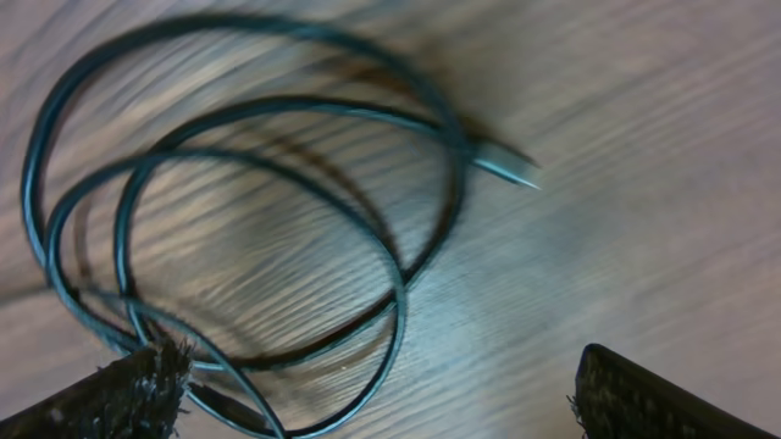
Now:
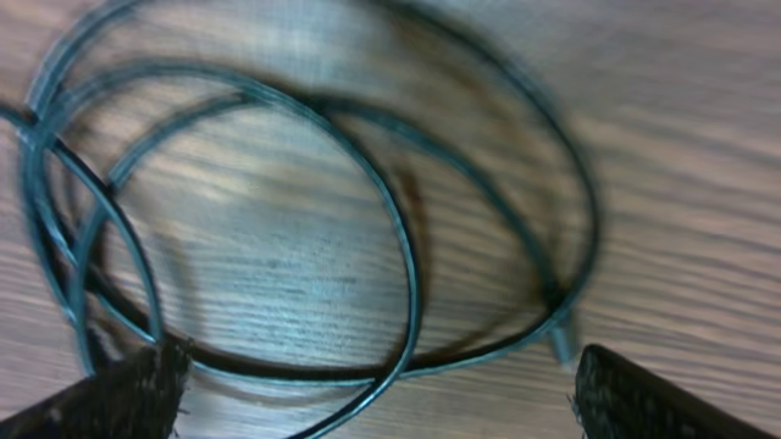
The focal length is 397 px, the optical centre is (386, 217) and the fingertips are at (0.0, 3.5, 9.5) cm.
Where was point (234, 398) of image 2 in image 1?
[325, 374]
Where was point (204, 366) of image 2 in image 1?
[280, 365]
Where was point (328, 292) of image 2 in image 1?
[311, 259]
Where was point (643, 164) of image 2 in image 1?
out of view
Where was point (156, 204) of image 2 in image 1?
[161, 283]
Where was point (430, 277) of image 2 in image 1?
[364, 195]
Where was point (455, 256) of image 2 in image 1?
[368, 167]
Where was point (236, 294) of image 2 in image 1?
[260, 303]
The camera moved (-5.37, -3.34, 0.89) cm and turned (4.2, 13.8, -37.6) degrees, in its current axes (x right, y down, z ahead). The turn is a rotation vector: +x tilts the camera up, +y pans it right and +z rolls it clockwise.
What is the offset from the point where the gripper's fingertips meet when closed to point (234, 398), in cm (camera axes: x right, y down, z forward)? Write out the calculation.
In image 1: (325, 374)
Lens distortion: small
With the camera's turn undone = (325, 374) rotated by (-4.2, -13.8, 37.6) degrees = (117, 312)
Disparity in x = 117 - 234 = -117 px
Pixels from centre = 117 - 386 = -269 px
Depth = (focal length * move right - pixels from centre * move ahead) / disparity = (397 * (-5.37) - (-269) * 0.89) / (-117) = (-2131.89 - (-239.41)) / (-117) = -1892.48 / (-117) = 16.2 cm
Right of the camera = (x - centre x) * depth / focal length = (234 - 386) * 16.2 / 397 = -6.2 cm
Down from the camera = (y - centre y) * depth / focal length = (398 - 217) * 16.2 / 397 = 7.4 cm
Offset = (right, down, depth) - fingertips = (-6.2, 7.4, 16.2) - (0.0, 3.5, 9.5) = (-6.2, 3.9, 6.7) cm
Would the fingertips close on that exact spot? no
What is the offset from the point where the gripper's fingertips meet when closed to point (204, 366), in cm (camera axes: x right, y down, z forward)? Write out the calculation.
In image 1: (280, 365)
Lens distortion: small
With the camera's turn undone = (280, 365) rotated by (-4.2, -13.8, 37.6) degrees = (77, 274)
Disparity in x = 77 - 204 = -127 px
Pixels from centre = 77 - 386 = -309 px
Depth = (focal length * move right - pixels from centre * move ahead) / disparity = (397 * (-5.37) - (-309) * 0.89) / (-127) = (-2131.89 - (-275.01)) / (-127) = -1856.88 / (-127) = 14.6 cm
Right of the camera = (x - centre x) * depth / focal length = (204 - 386) * 14.6 / 397 = -6.7 cm
Down from the camera = (y - centre y) * depth / focal length = (366 - 217) * 14.6 / 397 = 5.5 cm
Offset = (right, down, depth) - fingertips = (-6.7, 5.5, 14.6) - (0.0, 3.5, 9.5) = (-6.7, 2.0, 5.1) cm
Would the fingertips close on that exact spot? no
